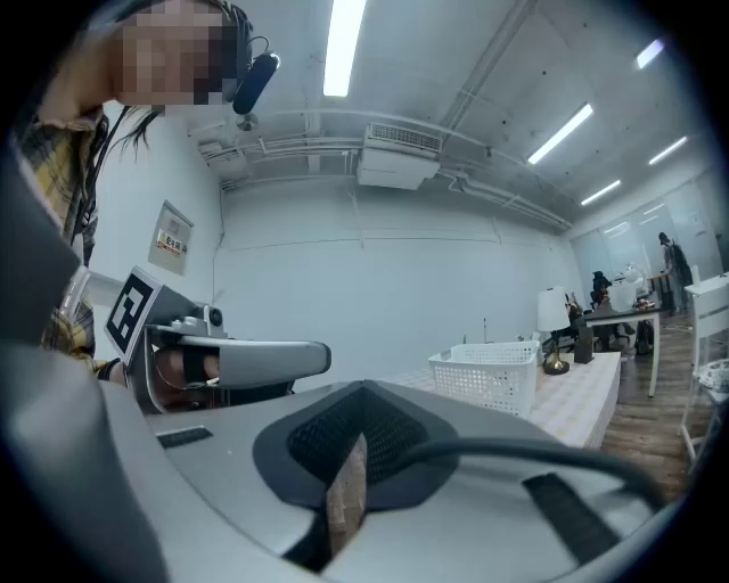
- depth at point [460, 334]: 2.01 metres
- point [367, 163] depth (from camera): 1.66 metres
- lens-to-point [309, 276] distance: 1.81 metres
